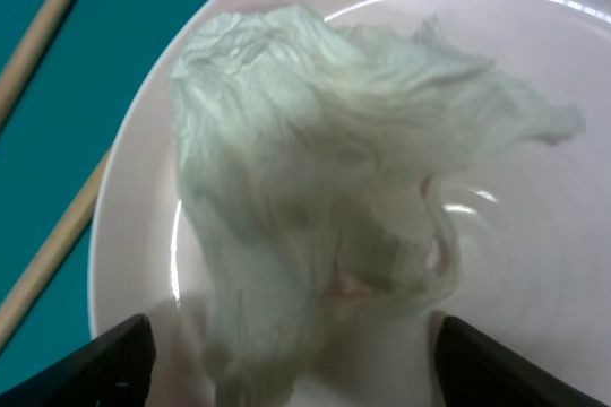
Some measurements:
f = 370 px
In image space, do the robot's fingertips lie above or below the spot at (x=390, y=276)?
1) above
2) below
2)
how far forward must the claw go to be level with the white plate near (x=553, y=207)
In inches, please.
0.5 in
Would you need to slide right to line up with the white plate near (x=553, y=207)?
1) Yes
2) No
1)
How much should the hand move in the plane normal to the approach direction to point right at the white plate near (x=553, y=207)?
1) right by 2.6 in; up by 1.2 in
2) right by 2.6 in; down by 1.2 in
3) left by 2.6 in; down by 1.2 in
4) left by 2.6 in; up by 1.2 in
1)
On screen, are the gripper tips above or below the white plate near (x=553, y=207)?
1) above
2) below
2)
